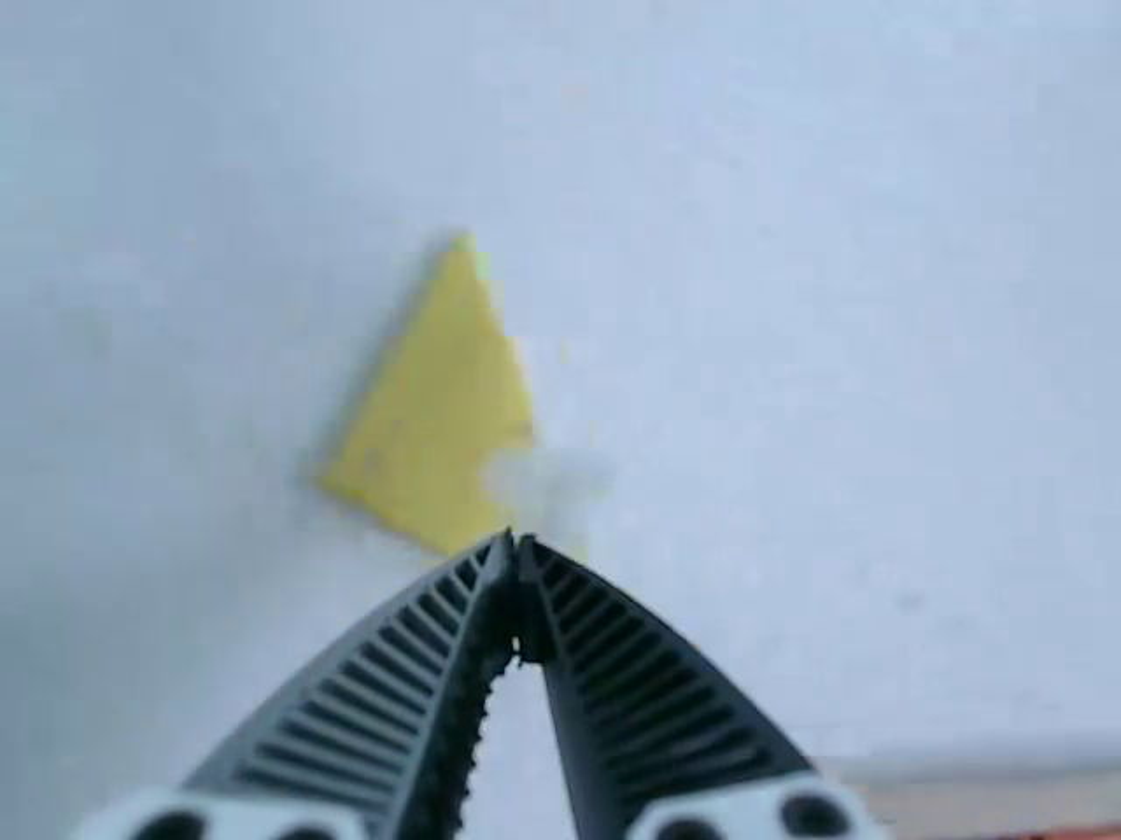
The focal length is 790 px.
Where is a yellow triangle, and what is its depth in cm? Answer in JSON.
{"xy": [440, 412], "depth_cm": 17.6}
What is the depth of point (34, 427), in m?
0.167
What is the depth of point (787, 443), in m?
0.192
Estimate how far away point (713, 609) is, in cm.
18.0
